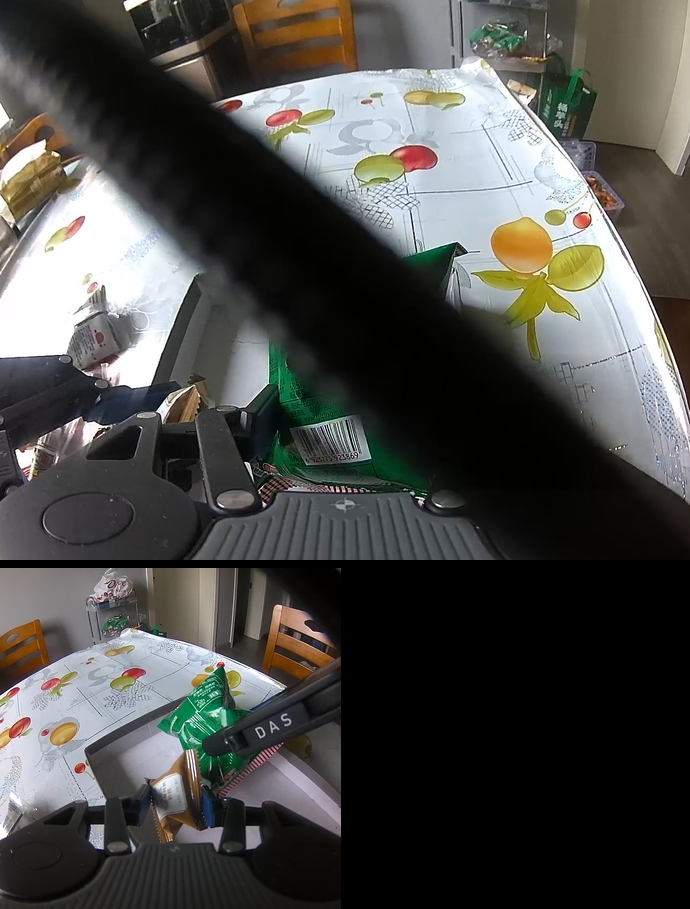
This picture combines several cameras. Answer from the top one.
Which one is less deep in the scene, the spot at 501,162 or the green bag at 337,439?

The green bag at 337,439.

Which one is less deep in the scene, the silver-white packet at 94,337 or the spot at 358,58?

The silver-white packet at 94,337.

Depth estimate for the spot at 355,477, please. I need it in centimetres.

10.5cm.

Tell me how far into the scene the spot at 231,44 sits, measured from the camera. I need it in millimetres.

1117mm.

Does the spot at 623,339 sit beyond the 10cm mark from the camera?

Yes.

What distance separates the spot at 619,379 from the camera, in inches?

7.0in.

